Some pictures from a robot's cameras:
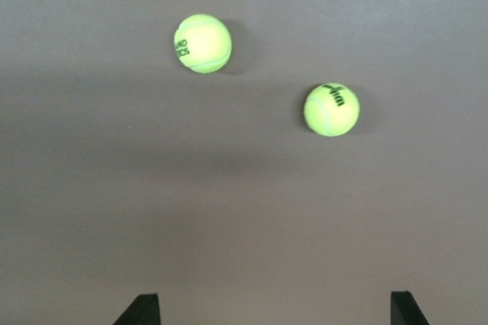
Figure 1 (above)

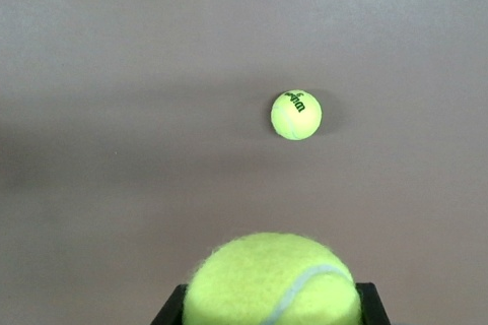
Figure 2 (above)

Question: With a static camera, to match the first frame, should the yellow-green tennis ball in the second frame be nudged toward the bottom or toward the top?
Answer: toward the top

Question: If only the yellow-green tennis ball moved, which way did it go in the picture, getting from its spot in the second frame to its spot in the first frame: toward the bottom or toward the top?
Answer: toward the top

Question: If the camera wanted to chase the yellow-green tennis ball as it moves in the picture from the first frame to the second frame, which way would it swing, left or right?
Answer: right

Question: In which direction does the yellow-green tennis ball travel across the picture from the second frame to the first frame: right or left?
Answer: left

